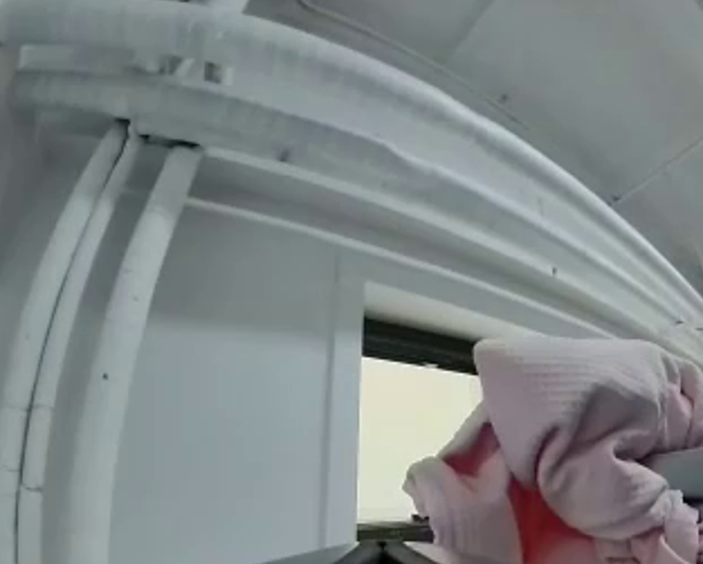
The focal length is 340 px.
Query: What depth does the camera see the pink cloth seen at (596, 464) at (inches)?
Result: Approximately 5.0 in.
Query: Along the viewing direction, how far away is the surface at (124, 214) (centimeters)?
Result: It's about 91.7 cm away.
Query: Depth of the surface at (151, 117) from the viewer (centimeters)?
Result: The surface at (151, 117) sits about 81.6 cm away.
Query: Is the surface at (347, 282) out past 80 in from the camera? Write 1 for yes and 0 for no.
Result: 0
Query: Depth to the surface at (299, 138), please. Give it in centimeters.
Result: That's 91.4 cm.
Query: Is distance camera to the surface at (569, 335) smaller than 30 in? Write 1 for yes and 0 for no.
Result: 0
